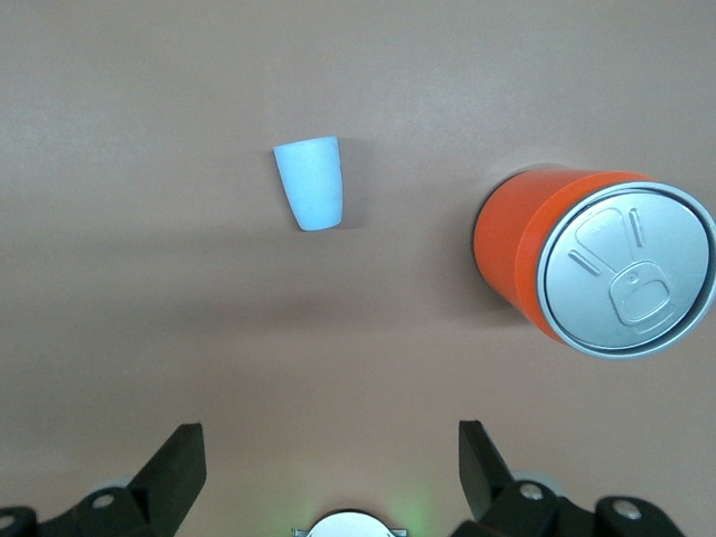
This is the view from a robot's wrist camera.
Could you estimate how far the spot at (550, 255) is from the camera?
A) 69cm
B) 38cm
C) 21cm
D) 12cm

B

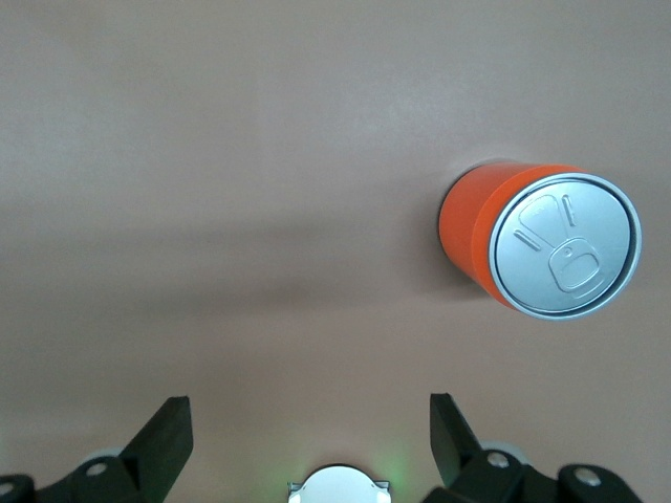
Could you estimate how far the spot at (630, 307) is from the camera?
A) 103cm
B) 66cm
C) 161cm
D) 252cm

B

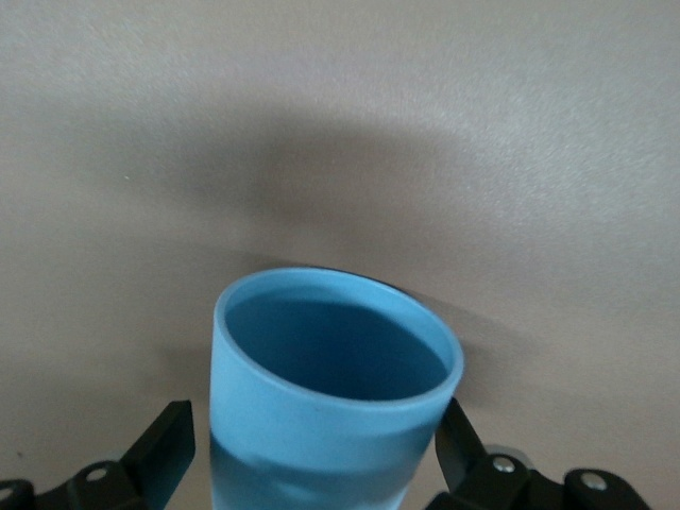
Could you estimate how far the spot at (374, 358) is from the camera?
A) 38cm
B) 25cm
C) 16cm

C

